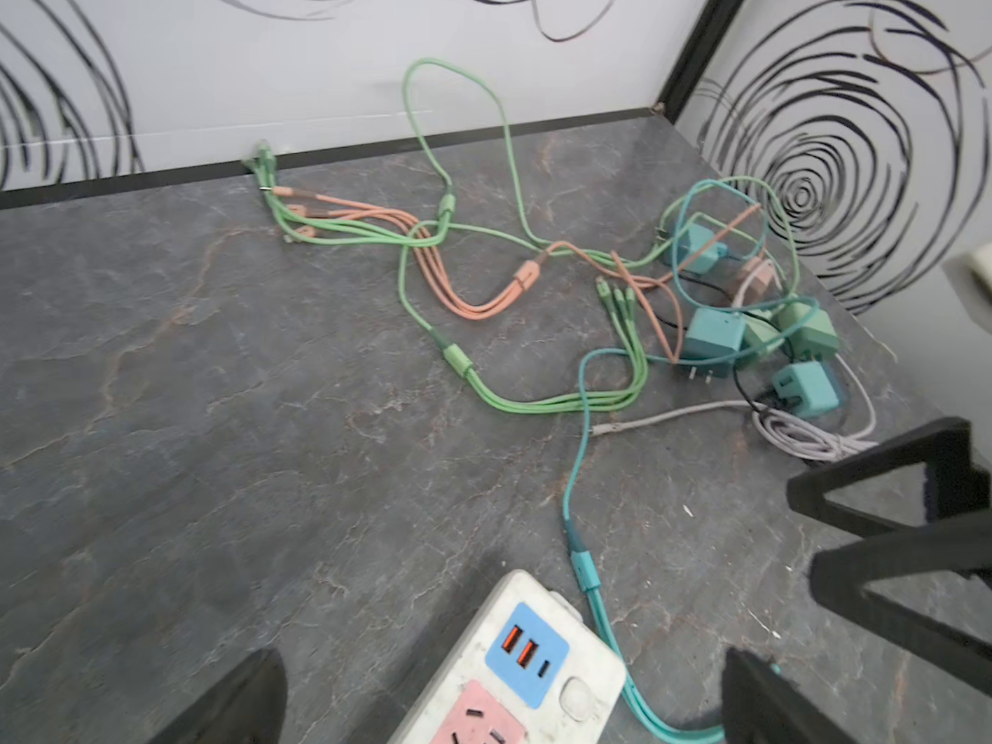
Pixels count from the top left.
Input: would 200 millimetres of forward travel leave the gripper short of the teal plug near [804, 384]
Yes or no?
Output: Yes.
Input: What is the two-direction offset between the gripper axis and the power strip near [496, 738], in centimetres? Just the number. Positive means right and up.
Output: [-0.2, -13.9]
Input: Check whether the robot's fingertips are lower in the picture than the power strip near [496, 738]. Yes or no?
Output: No.
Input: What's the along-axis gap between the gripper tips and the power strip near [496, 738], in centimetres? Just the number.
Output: 6.8
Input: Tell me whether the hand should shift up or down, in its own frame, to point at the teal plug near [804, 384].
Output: down
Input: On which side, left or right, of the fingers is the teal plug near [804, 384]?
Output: right
